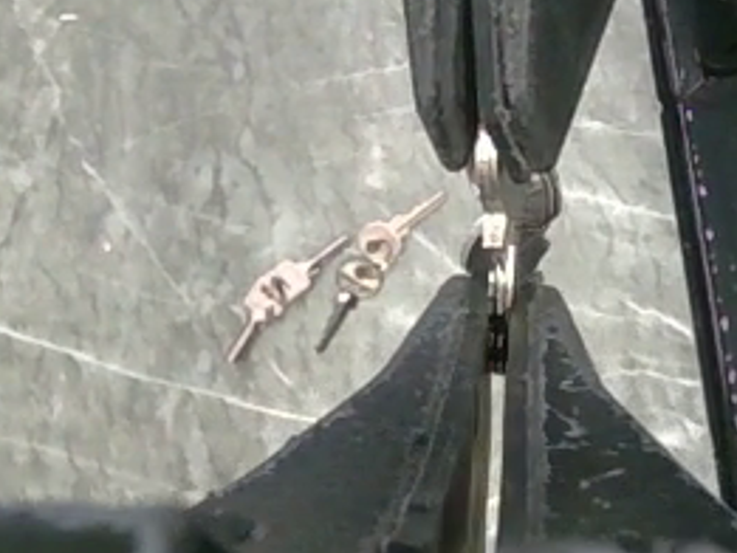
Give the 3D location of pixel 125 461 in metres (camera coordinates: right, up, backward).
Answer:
(-0.095, -0.074, -0.525)

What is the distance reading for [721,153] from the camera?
0.520 meters

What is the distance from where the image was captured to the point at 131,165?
1.898 feet

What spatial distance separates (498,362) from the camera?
0.386 feet

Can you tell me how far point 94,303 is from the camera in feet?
1.821

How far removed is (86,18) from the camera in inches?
24.25

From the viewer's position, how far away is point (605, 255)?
516 mm

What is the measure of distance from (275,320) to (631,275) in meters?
0.152

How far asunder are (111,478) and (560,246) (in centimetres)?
20.6

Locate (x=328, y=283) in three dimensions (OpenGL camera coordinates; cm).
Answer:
(-1.5, -0.2, -53.5)

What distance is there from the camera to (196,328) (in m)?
0.541

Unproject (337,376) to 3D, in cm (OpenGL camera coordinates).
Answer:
(-1.1, -4.1, -52.0)

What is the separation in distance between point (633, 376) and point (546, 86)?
387 millimetres

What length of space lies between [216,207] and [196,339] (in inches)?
2.45

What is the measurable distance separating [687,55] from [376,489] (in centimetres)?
49.2

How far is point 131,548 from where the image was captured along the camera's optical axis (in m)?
0.036

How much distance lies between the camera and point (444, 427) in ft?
0.321
